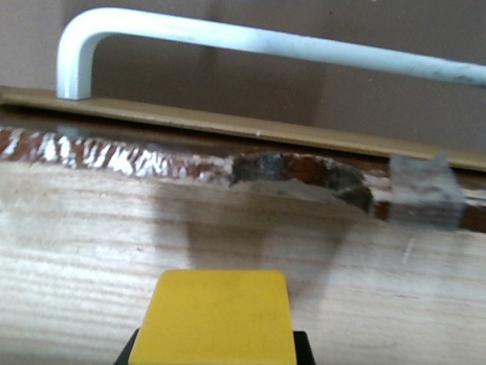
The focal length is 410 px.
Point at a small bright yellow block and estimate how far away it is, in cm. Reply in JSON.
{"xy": [213, 360], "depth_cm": 11.5}
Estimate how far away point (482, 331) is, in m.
0.21
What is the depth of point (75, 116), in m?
0.13
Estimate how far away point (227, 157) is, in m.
0.11
